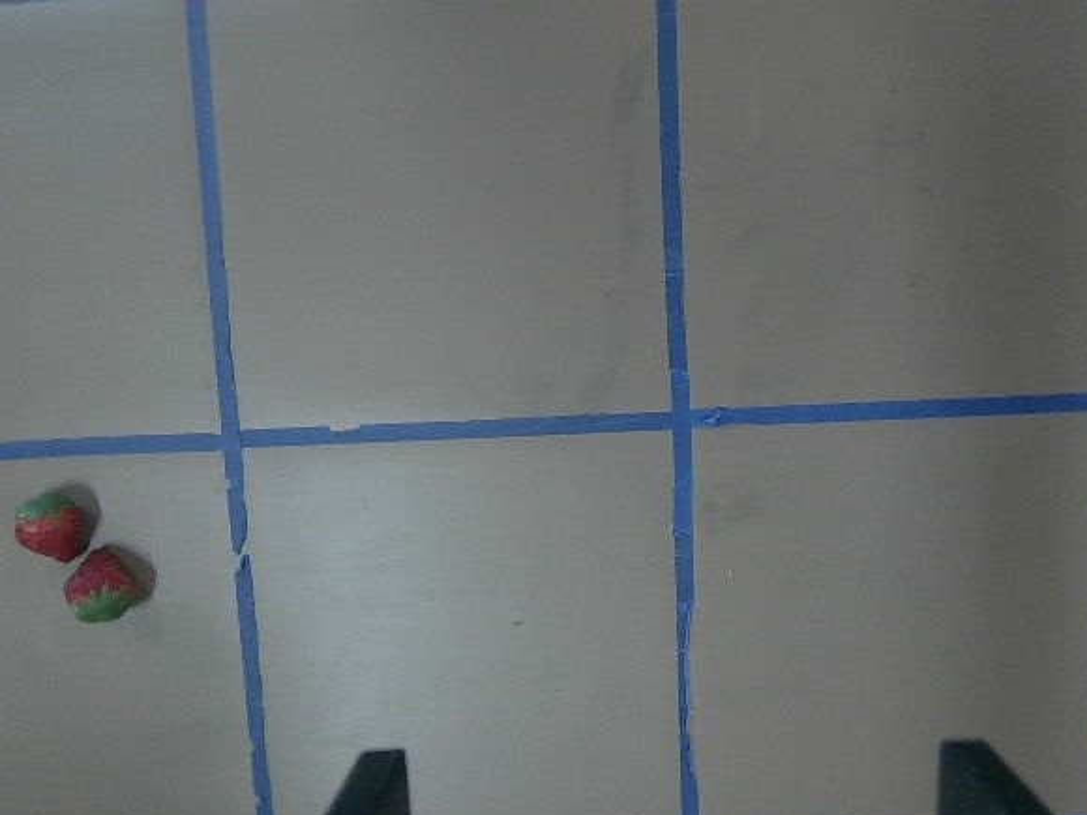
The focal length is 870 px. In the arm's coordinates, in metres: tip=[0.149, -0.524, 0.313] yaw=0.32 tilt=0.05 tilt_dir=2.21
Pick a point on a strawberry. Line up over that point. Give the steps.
Strawberry: pixel (47, 529)
Going straight down, the gripper lands at: (641, 528)
Offset right in the picture ≈ -0.310 m
Offset up in the picture ≈ 0.008 m
Picture right, in the arm's axes = (cos(yaw), sin(yaw)) = (cos(0.32), sin(0.32)) = (0.949, 0.315)
Picture up, in the arm's axes = (-sin(yaw), cos(yaw)) = (-0.315, 0.949)
Move = offset right × picture right + offset up × picture up = -0.310 × (0.949, 0.315) + 0.008 × (-0.315, 0.949) = (-0.297, -0.090) m
Target = tip + move = (0.149, -0.524) + (-0.297, -0.090) = (-0.148, -0.614) m
Distance to move = √((-0.297)² + (-0.090)²) = 0.310 m
Lined up before moving (within 0.02 m)? 0.310 ≥ 0.02, so no
